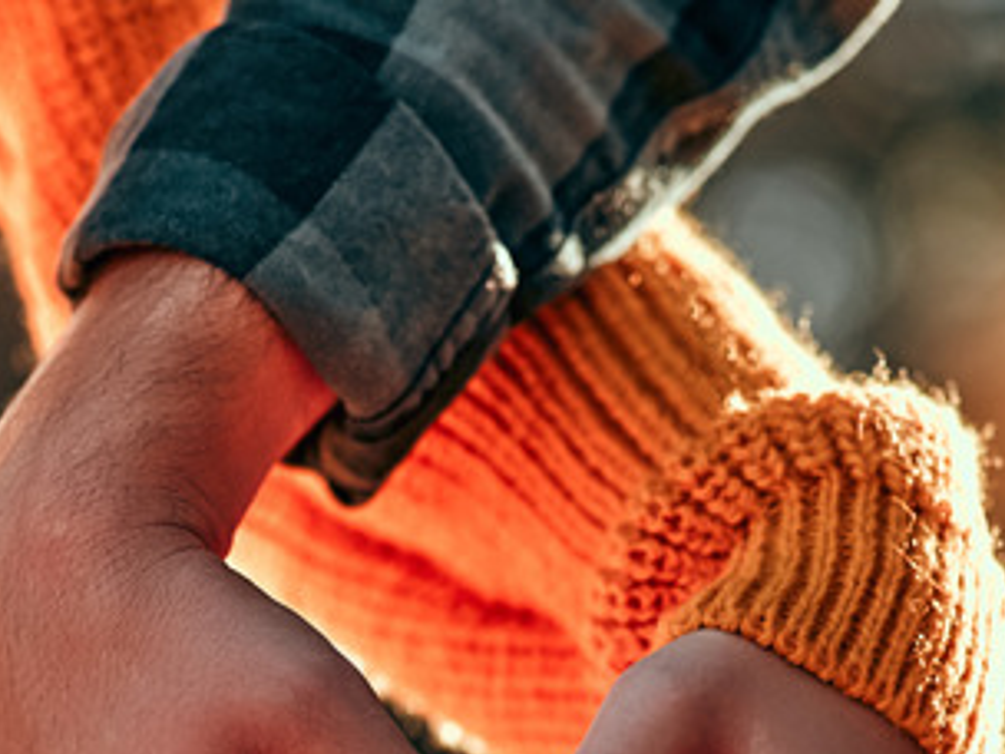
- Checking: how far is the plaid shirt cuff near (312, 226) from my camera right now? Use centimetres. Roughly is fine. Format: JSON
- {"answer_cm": 66}
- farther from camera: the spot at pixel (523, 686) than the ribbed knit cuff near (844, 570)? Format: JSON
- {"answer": true}
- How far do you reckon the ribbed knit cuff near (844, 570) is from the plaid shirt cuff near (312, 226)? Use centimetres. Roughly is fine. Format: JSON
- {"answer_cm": 12}
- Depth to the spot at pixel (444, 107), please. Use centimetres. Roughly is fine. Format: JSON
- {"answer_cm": 68}
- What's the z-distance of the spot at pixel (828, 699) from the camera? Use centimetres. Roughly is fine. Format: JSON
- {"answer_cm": 61}
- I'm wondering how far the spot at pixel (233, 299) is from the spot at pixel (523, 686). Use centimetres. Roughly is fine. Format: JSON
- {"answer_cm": 13}
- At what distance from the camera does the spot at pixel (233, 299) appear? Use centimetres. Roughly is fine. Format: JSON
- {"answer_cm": 65}
